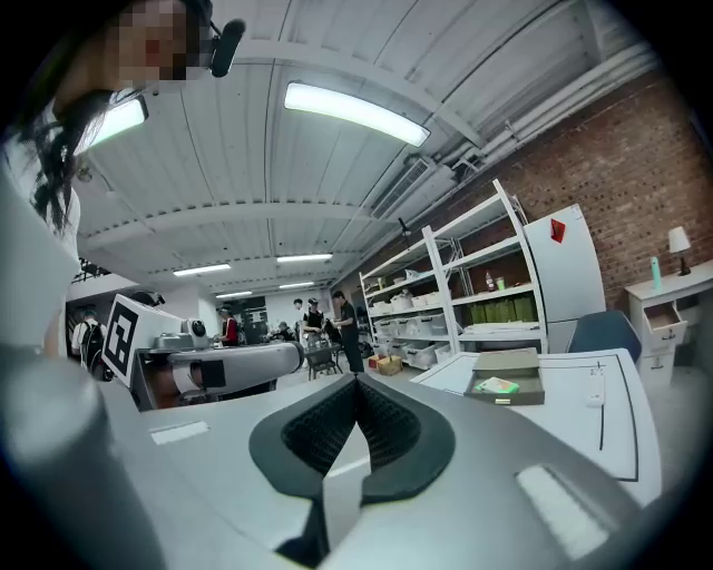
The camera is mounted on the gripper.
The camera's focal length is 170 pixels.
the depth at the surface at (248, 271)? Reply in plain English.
Maybe 4.35 m.
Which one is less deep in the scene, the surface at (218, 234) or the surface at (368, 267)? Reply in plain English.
The surface at (218, 234) is closer to the camera.
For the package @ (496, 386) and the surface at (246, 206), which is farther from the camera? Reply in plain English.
The surface at (246, 206) is farther.
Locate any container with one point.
(506, 363)
